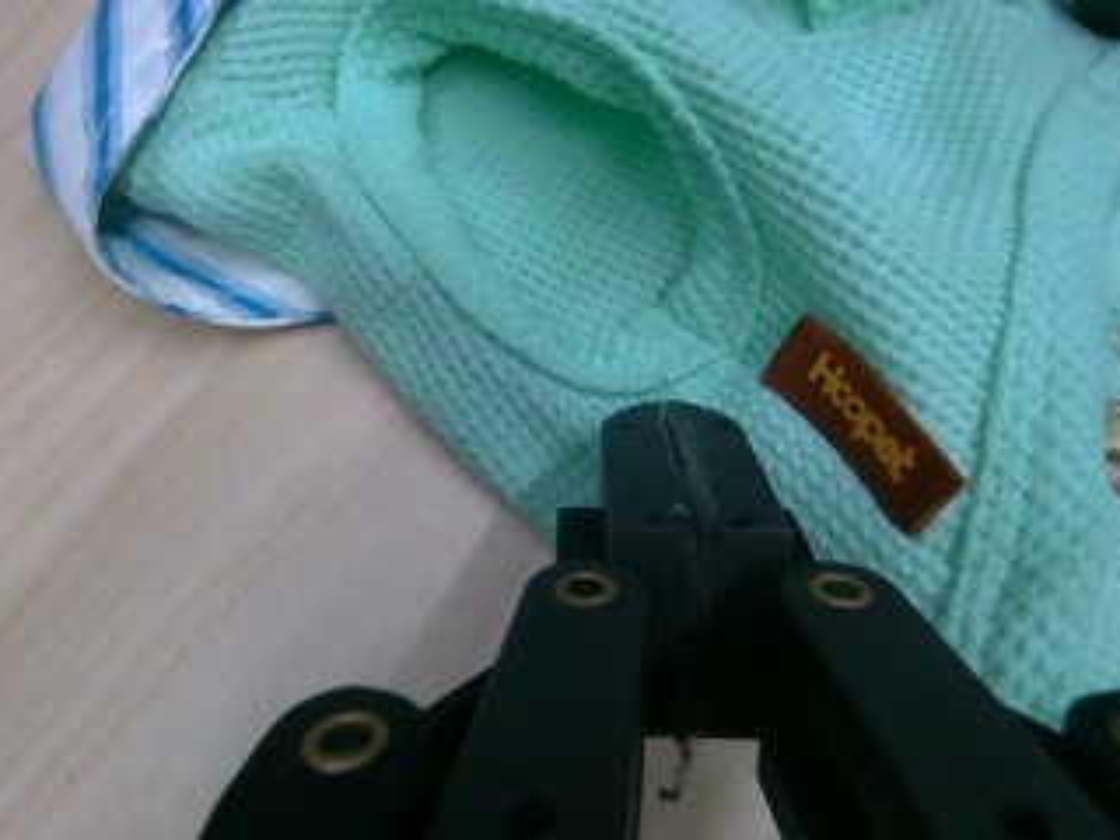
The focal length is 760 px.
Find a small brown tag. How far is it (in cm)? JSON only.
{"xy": [817, 376], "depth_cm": 10.3}
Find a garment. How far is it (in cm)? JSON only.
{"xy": [568, 187], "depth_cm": 12.0}
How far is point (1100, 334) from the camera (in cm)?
11.2
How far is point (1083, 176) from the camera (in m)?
0.132
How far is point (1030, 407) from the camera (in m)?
0.110
